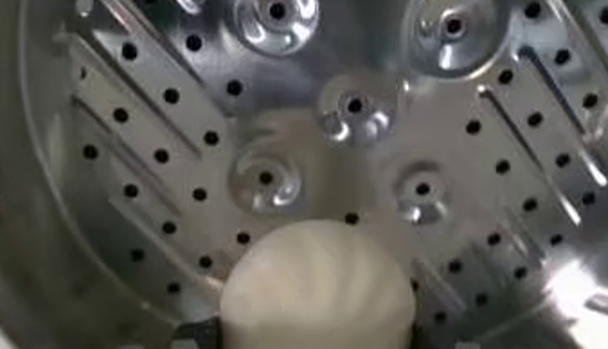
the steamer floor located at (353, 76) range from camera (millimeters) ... 256
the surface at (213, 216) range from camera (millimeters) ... 283
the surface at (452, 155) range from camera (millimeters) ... 270
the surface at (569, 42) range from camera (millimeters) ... 249
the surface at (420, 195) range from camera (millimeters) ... 278
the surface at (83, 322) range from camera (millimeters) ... 256
